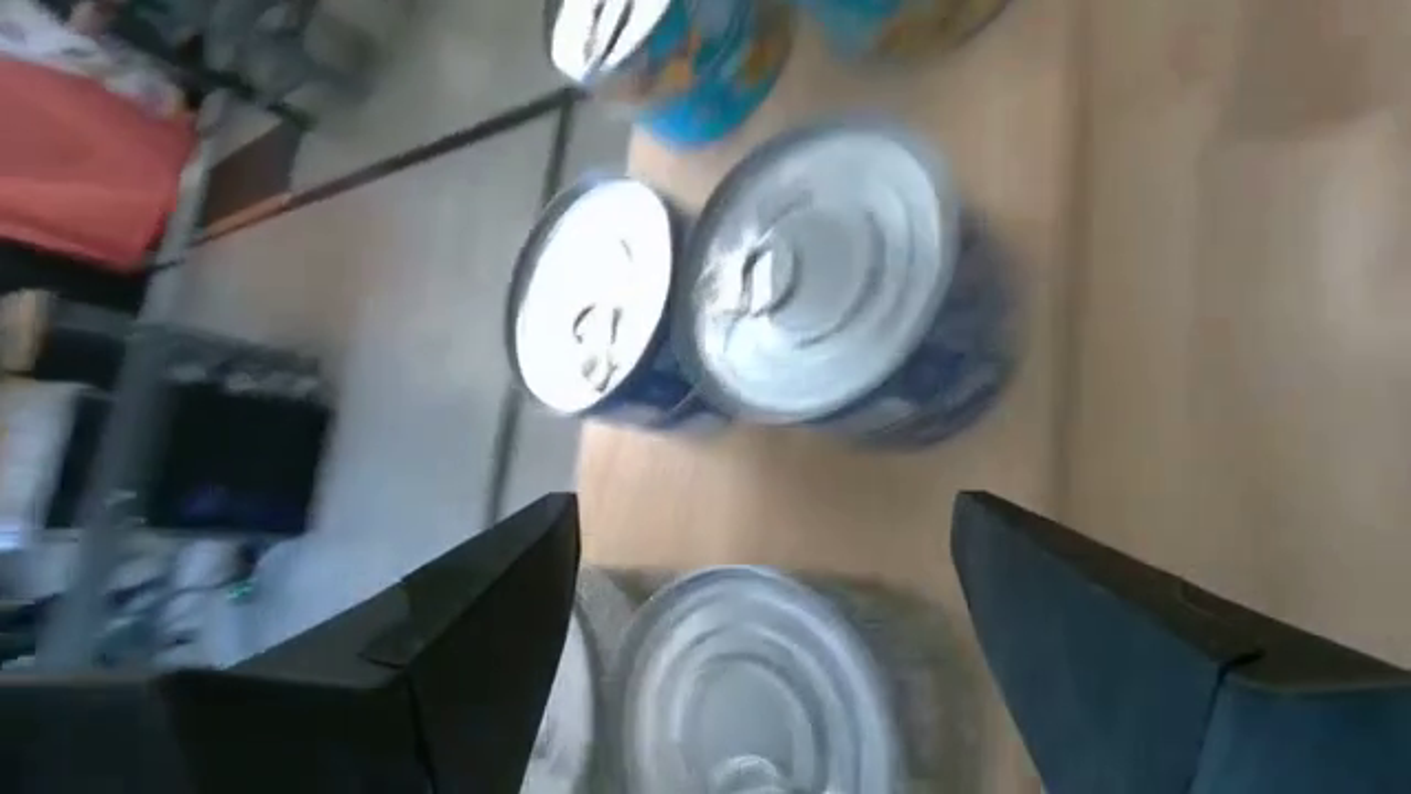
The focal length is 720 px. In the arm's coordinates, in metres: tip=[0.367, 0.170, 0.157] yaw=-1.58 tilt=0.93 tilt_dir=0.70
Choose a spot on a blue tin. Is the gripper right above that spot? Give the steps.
Blue tin: at (684, 58)
Where the gripper would land: (1084, 578)
Error right in the image: about -0.079 m
Error up in the image: about 0.183 m
Image right, in the arm's axes = (cos(yaw), sin(yaw)) = (cos(-1.58), sin(-1.58)) = (-0.009, -1.000)
Image up, in the arm's axes = (-sin(yaw), cos(yaw)) = (1.000, -0.009)
Move = error right * image right + error up * image up = -0.079 * (-0.009, -1.000) + 0.183 * (1.000, -0.009) = (0.184, 0.077) m
Goal = tip + move = (0.367, 0.170) + (0.184, 0.077) = (0.551, 0.247) m
Distance to move = sqrt(0.184^2 + 0.077^2) = 0.199 m
Lined up (within 0.02 m)? 0.199 >= 0.02, so no
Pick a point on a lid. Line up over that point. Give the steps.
Lid: at (757, 713)
Where the gripper would land: (1084, 578)
Error right in the image: about -0.047 m
Error up in the image: about -0.033 m
Image right, in the arm's axes = (cos(yaw), sin(yaw)) = (cos(-1.58), sin(-1.58)) = (-0.009, -1.000)
Image up, in the arm's axes = (-sin(yaw), cos(yaw)) = (1.000, -0.009)
Move = error right * image right + error up * image up = -0.047 * (-0.009, -1.000) + (-0.033) * (1.000, -0.009) = (-0.033, 0.047) m
Goal = tip + move = (0.367, 0.170) + (-0.033, 0.047) = (0.334, 0.217) m
Distance to move = sqrt((-0.033)^2 + 0.047^2) = 0.057 m
Lined up before moving (within 0.02 m)? 0.057 >= 0.02, so no
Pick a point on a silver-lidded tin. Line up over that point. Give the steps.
Silver-lidded tin: at (596, 362)
Where the gripper would land: (1084, 578)
Error right in the image: about -0.103 m
Error up in the image: about 0.067 m
Image right, in the arm's axes = (cos(yaw), sin(yaw)) = (cos(-1.58), sin(-1.58)) = (-0.009, -1.000)
Image up, in the arm's axes = (-sin(yaw), cos(yaw)) = (1.000, -0.009)
Move = error right * image right + error up * image up = -0.103 * (-0.009, -1.000) + 0.067 * (1.000, -0.009) = (0.068, 0.102) m
Goal = tip + move = (0.367, 0.170) + (0.068, 0.102) = (0.435, 0.272) m
Distance to move = sqrt(0.068^2 + 0.102^2) = 0.123 m
Lined up before moving (within 0.02 m)? 0.123 >= 0.02, so no
